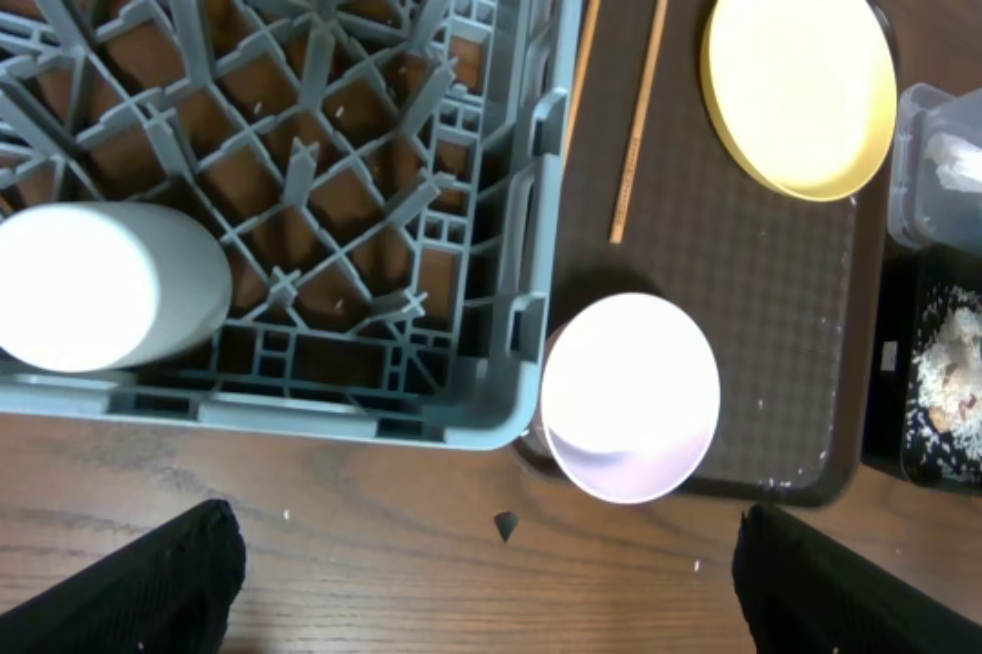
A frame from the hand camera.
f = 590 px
**Nudging the white cup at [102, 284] sideways with fingers on its left side in the camera's view: toward the gripper or away from the gripper?**
toward the gripper

**If this photo were printed on thin paper and viewed from the printed side, on which side would the white cup be: right or left?**
left

